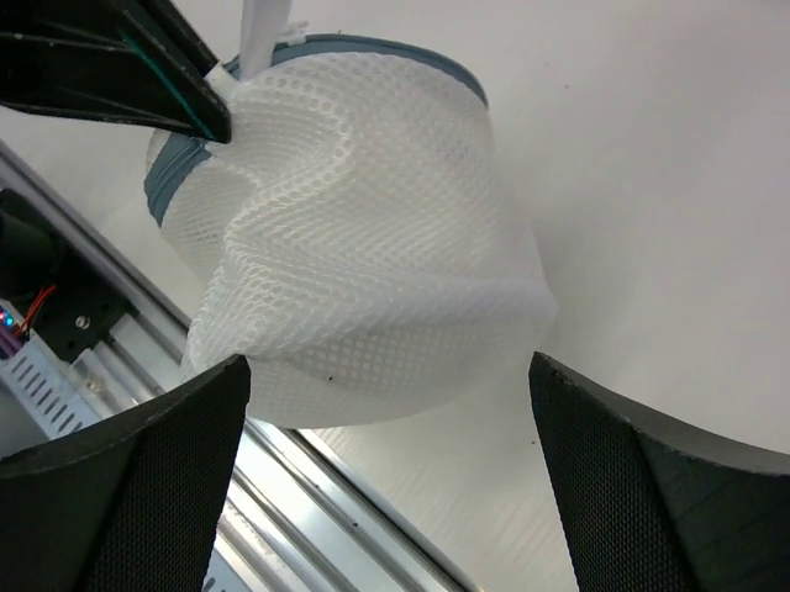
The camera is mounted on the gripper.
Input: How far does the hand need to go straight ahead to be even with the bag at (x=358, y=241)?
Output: 32 mm.
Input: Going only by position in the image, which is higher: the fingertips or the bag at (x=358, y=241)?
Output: The bag at (x=358, y=241).
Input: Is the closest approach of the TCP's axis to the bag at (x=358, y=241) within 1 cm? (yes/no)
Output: No.
